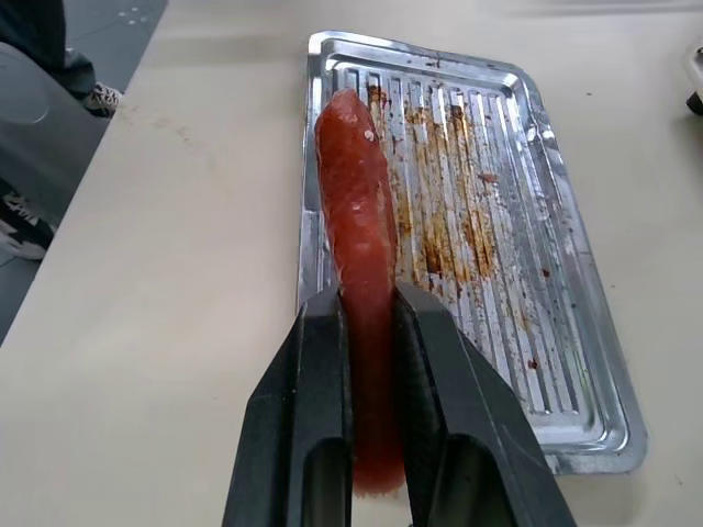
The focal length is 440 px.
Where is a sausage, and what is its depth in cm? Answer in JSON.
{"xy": [361, 265], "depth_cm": 8.8}
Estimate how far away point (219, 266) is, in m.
0.18
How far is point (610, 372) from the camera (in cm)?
19.5
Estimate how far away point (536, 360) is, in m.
0.20
